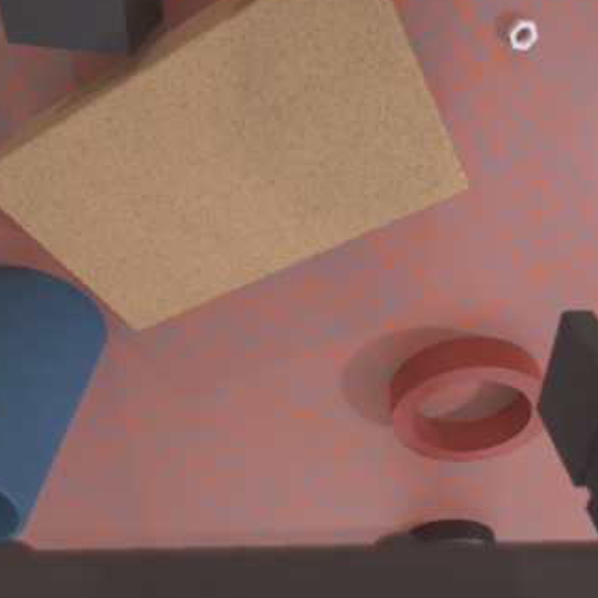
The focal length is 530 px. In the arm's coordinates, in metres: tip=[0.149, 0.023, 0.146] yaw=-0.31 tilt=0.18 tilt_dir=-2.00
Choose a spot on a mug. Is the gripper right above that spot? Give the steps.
Mug: at (28, 392)
Going straight down, the gripper lands at: (295, 126)
Error right in the image ≈ -0.127 m
Error up in the image ≈ -0.126 m
Image right, in the arm's axes = (cos(yaw), sin(yaw)) = (cos(-0.31), sin(-0.31)) = (0.952, -0.305)
Image up, in the arm's axes = (-sin(yaw), cos(yaw)) = (0.305, 0.952)
Move = error right * image right + error up * image up = -0.127 * (0.952, -0.305) + (-0.126) * (0.305, 0.952) = (-0.159, -0.081) m
Target = tip + move = (0.149, 0.023) + (-0.159, -0.081) = (-0.010, -0.058) m
Length of the move = sqrt((-0.159)^2 + (-0.081)^2) = 0.178 m
Lined up (within 0.02 m)? 0.178 >= 0.02, so no
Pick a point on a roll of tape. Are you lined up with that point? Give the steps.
Roll of tape: at (457, 368)
Going straight down, the gripper lands at: (295, 126)
Error right in the image ≈ 0.088 m
Error up in the image ≈ -0.161 m
Image right, in the arm's axes = (cos(yaw), sin(yaw)) = (cos(-0.31), sin(-0.31)) = (0.952, -0.305)
Image up, in the arm's axes = (-sin(yaw), cos(yaw)) = (0.305, 0.952)
Move = error right * image right + error up * image up = 0.088 * (0.952, -0.305) + (-0.161) * (0.305, 0.952) = (0.035, -0.180) m
Target = tip + move = (0.149, 0.023) + (0.035, -0.180) = (0.184, -0.157) m
Length of the move = sqrt(0.035^2 + (-0.180)^2) = 0.183 m
Lined up (within 0.02 m)? 0.183 >= 0.02, so no
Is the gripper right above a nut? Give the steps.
Nut: at (528, 38)
Going straight down, the gripper lands at: (295, 126)
Error right in the image ≈ 0.091 m
Error up in the image ≈ 0.015 m
Image right, in the arm's axes = (cos(yaw), sin(yaw)) = (cos(-0.31), sin(-0.31)) = (0.952, -0.305)
Image up, in the arm's axes = (-sin(yaw), cos(yaw)) = (0.305, 0.952)
Move = error right * image right + error up * image up = 0.091 * (0.952, -0.305) + 0.015 * (0.305, 0.952) = (0.091, -0.013) m
Target = tip + move = (0.149, 0.023) + (0.091, -0.013) = (0.240, 0.010) m
Length of the move = sqrt(0.091^2 + (-0.013)^2) = 0.092 m
Lined up (within 0.02 m)? 0.092 >= 0.02, so no
